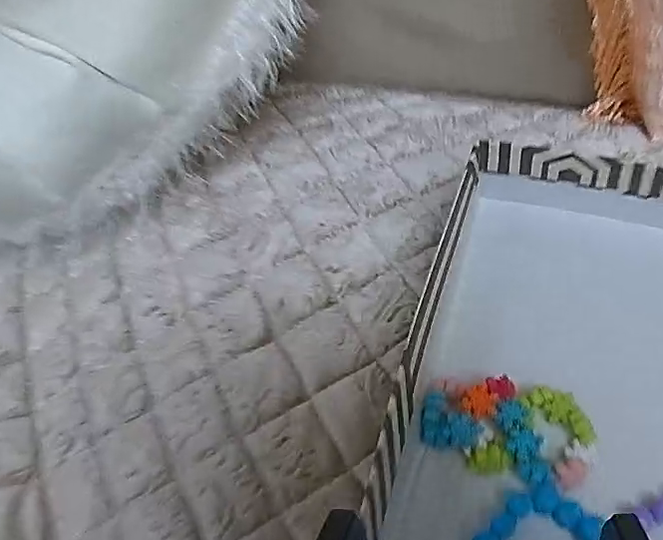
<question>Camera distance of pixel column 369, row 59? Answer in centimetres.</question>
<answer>42.3 cm or so.</answer>
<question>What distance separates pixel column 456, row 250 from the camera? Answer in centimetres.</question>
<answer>It's 25.0 cm away.</answer>
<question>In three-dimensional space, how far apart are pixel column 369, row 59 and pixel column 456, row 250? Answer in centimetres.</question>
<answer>They're about 22.6 cm apart.</answer>
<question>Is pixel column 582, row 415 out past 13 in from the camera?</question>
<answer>No.</answer>
